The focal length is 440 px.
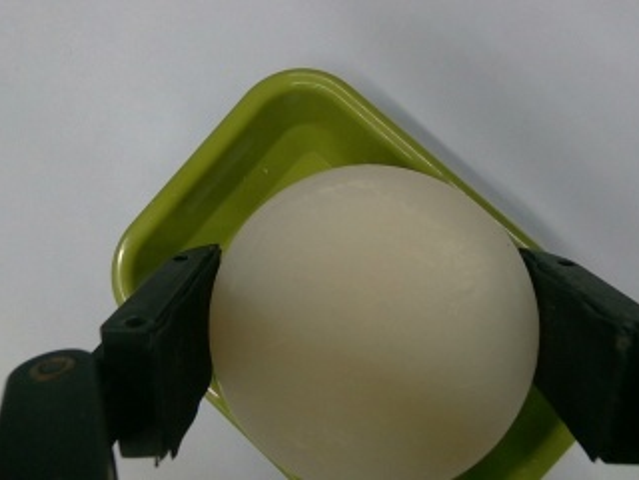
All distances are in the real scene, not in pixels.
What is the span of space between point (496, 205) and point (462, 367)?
0.287 ft

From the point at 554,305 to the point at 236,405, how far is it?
63 mm

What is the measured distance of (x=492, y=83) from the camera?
0.151 metres

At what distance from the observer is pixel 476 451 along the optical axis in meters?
0.079

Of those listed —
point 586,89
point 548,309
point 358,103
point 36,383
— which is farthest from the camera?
point 586,89

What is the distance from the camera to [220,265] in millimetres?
91

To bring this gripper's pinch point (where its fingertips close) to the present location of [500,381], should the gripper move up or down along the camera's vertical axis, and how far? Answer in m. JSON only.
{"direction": "down", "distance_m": 0.019}

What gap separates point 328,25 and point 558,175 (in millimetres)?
97

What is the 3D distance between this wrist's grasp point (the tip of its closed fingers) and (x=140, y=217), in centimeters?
6.3

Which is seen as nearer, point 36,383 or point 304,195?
point 36,383

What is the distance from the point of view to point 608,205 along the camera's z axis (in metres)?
0.145

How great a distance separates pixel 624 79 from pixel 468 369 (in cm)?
13.0

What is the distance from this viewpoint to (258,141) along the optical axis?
0.133 meters

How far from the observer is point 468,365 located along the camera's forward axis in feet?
0.254

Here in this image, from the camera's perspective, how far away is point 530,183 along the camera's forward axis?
0.148 metres

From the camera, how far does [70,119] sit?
167mm

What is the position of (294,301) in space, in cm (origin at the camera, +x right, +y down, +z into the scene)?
(-0.5, 1.1, 7.9)

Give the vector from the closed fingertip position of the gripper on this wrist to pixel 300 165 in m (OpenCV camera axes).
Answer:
(-0.016, -0.032, 0.034)

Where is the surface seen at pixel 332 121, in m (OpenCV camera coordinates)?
(0.004, -0.037, 0.133)

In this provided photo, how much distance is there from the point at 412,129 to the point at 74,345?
0.480ft

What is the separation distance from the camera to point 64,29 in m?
0.169

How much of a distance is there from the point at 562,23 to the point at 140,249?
15.9 cm

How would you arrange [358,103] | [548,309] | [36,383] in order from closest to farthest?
[36,383] < [548,309] < [358,103]

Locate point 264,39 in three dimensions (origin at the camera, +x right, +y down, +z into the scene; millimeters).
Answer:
(-20, -74, 159)

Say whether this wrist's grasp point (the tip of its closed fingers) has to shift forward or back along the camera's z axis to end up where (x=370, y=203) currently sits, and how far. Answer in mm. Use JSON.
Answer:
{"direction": "back", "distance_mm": 32}

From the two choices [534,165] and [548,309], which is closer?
[548,309]

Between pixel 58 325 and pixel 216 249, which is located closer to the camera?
pixel 216 249
